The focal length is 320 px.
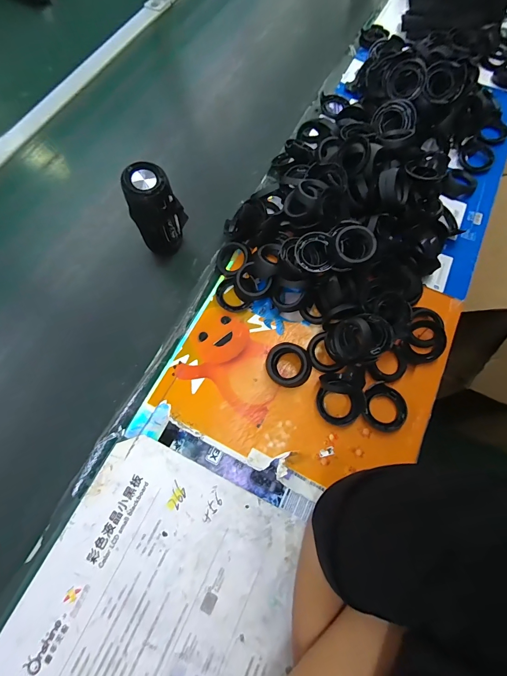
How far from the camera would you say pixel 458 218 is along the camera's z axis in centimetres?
57.2

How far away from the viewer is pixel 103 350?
0.64m

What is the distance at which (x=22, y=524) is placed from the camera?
0.54 metres

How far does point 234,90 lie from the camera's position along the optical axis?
762mm

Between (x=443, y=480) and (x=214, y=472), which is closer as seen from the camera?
(x=214, y=472)

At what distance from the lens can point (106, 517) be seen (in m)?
0.41

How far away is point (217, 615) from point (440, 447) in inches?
43.27

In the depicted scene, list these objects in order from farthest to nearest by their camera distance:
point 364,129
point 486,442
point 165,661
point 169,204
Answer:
point 486,442 → point 364,129 → point 169,204 → point 165,661

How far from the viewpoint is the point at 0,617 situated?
14.66 inches

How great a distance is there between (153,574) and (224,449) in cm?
16.6

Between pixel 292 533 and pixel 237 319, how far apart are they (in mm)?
306

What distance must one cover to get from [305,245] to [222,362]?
0.22m

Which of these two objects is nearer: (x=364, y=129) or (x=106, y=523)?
(x=106, y=523)

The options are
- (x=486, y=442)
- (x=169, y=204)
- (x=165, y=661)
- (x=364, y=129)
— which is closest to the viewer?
(x=165, y=661)

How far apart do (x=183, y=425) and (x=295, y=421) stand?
0.16 metres

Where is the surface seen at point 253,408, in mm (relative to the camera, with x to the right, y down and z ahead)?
(0, 102, 464)

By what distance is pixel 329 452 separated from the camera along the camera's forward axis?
1.449 feet

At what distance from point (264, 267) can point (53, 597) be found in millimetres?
501

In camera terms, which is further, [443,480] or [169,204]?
[443,480]

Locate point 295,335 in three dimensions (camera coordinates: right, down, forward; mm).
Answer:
(65, -5, 505)

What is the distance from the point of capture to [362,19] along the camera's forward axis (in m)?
0.83

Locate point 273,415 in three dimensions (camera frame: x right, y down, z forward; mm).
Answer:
(29, 111, 461)

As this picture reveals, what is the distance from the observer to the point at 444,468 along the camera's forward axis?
46.20 inches
